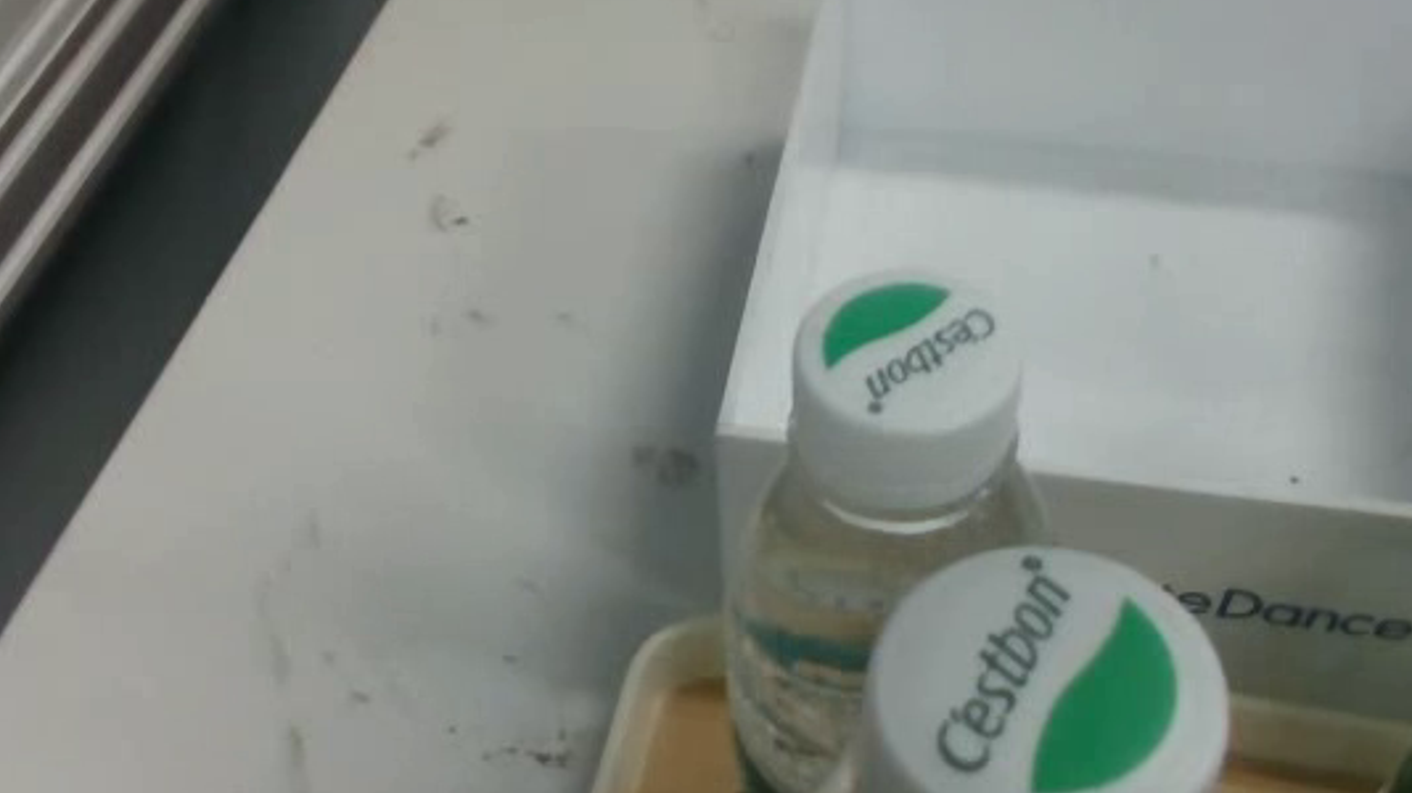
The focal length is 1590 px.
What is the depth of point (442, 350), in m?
0.480
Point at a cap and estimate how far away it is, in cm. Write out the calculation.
Pixel: (905, 408)
Endpoints: (905, 273), (905, 508)
Span in pixels = 508 - 273 = 235 px
Physical span ≈ 3.4 cm
Distance = focal length * physical span / span in pixels = 1590 * 3.4 / 235 = 23.0 cm
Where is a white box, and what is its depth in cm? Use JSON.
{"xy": [1246, 188], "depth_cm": 49.8}
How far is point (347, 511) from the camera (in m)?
0.448
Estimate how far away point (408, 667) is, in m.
0.419
